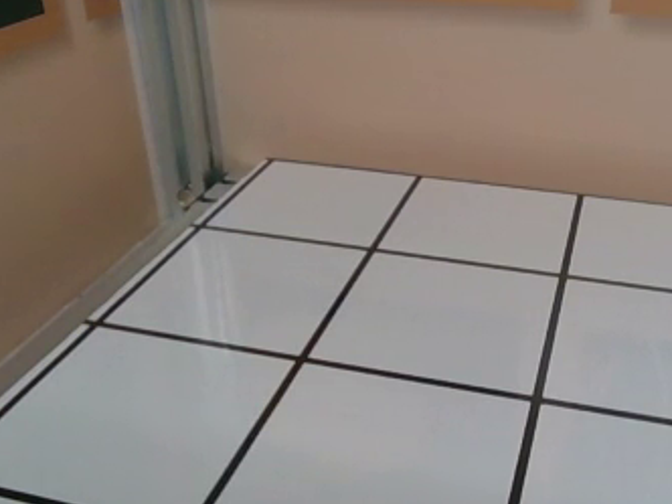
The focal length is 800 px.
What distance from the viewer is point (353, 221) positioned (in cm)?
45.2

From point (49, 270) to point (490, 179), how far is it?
26.2 cm

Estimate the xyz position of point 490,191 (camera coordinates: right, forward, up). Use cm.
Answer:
(9.4, 47.9, 3.6)

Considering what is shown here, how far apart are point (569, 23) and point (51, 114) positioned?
285 millimetres

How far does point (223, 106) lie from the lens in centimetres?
54.4

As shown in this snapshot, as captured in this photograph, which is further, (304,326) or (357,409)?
(304,326)

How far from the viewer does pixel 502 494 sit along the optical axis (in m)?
0.265

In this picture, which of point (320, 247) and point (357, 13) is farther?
point (357, 13)

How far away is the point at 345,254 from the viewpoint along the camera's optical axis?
0.419 metres

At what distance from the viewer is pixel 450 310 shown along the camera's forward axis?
367mm

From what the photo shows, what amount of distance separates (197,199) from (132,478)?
0.274m

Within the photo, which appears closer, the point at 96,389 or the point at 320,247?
the point at 96,389

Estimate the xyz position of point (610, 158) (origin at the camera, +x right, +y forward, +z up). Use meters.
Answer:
(0.165, 0.472, 0.056)

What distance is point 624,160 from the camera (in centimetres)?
46.9

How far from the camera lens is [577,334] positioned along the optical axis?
0.346 m

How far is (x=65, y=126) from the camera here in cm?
45.0

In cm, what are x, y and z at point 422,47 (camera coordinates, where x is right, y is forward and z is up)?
(5.2, 48.3, 12.1)

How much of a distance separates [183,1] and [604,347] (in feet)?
1.081

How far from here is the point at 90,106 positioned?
0.468 m

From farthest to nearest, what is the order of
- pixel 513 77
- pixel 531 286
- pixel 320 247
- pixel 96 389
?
1. pixel 513 77
2. pixel 320 247
3. pixel 531 286
4. pixel 96 389

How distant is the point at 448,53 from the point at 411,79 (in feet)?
0.091

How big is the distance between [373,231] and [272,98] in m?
0.139

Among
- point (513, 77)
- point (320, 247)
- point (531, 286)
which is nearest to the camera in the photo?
point (531, 286)
